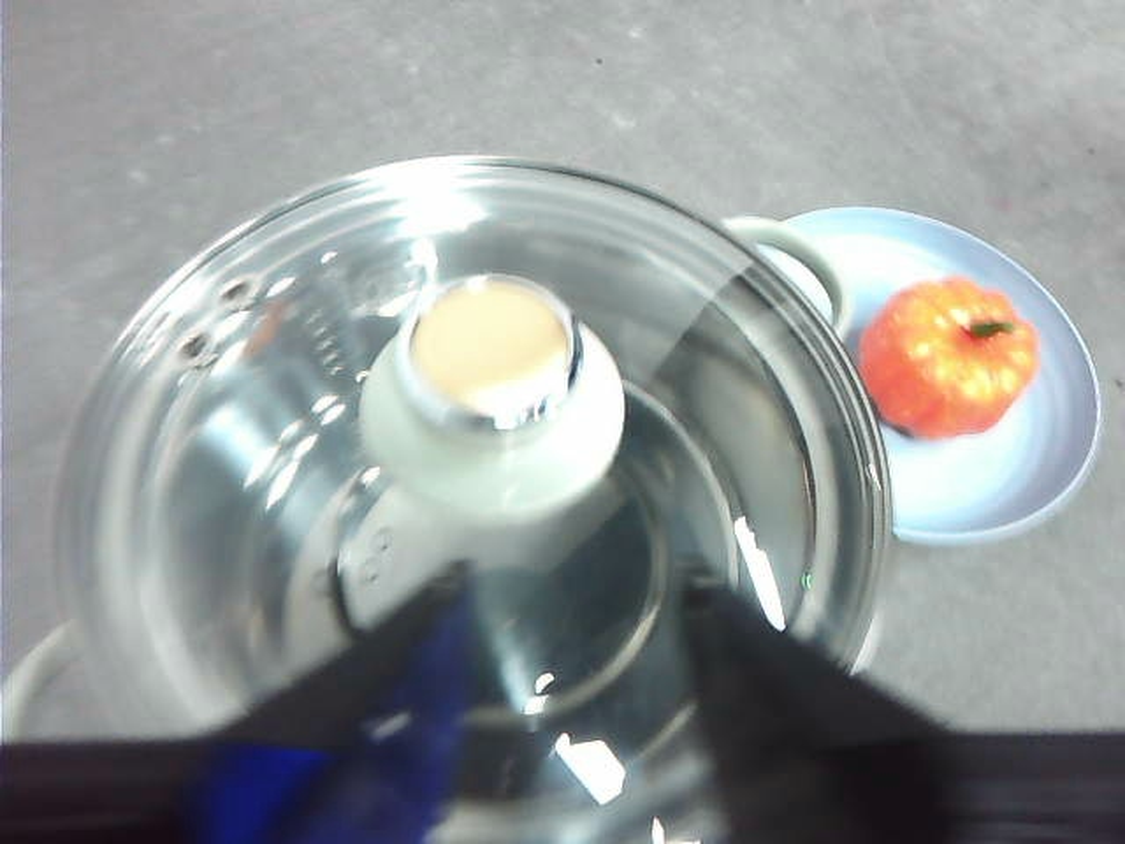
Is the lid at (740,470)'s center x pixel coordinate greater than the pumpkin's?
No

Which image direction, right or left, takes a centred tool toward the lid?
Right

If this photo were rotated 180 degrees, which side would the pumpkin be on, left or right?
Left

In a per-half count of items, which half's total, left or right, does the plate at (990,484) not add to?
Left

